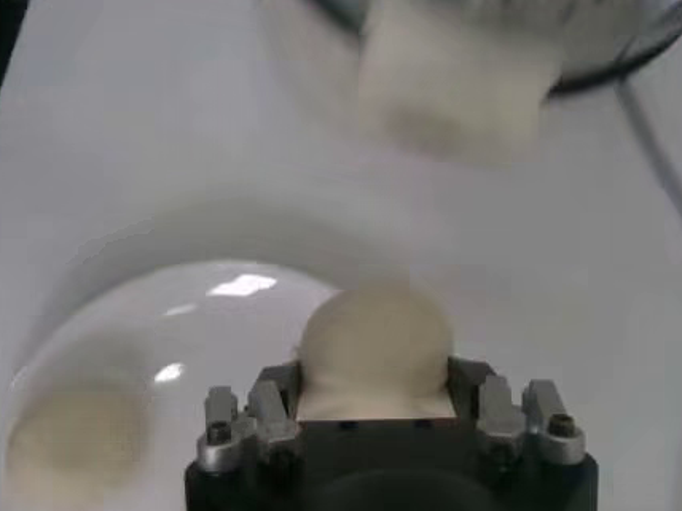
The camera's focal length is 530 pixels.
Question: How much further away from here is point [642, 507] than point [378, 112]?
a) 0.086 m
b) 0.177 m
c) 0.362 m
Answer: b) 0.177 m

Question: Which one is closer up, point [148, 405] or point [502, 401]?
a) point [502, 401]
b) point [148, 405]
Answer: a) point [502, 401]

Question: quick q: point [169, 175] under 0.5 m from the cam?
a) Yes
b) No
Answer: a) Yes

Question: What's the z-distance of point [276, 137] from the camera?
a) 0.997 m
b) 0.644 m
c) 0.415 m
Answer: c) 0.415 m

Question: Point [615, 487] is how far from the camera?
a) 0.415 m
b) 0.274 m
Answer: a) 0.415 m

Question: In three-dimensional space, how far apart are point [169, 175] and point [615, 487]?
a) 0.431 m
b) 0.940 m
Answer: a) 0.431 m

Question: What distance separates point [148, 405] from point [502, 401]?
a) 0.288 m
b) 0.137 m
c) 0.065 m
d) 0.605 m
Answer: a) 0.288 m

